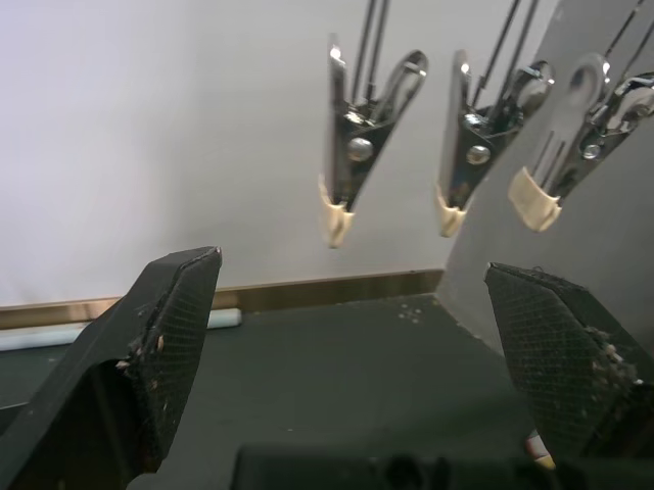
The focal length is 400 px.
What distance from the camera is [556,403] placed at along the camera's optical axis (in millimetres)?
77

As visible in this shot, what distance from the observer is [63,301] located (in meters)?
0.876

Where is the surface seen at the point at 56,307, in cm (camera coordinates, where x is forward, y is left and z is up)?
(86.8, 59.6, -13.6)

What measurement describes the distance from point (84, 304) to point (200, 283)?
95.9 centimetres

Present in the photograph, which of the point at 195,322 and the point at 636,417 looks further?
the point at 195,322

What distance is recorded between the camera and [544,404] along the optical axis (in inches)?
3.16

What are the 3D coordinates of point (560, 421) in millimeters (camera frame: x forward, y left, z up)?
(75, -44, -33)

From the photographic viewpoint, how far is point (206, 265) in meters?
0.094

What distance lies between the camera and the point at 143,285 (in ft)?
0.249

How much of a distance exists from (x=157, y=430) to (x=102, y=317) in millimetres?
22

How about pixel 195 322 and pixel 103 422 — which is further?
pixel 195 322

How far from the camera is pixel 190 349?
8.3 cm

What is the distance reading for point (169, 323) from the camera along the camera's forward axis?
0.232 feet

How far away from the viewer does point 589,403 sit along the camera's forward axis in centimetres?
6.8

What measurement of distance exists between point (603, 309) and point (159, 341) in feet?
0.269

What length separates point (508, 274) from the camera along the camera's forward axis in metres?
0.097

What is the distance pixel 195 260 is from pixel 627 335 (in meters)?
0.085

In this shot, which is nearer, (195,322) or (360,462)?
(360,462)

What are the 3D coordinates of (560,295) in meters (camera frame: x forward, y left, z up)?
(0.078, -0.046, -0.010)

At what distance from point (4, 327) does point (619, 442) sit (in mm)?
1100
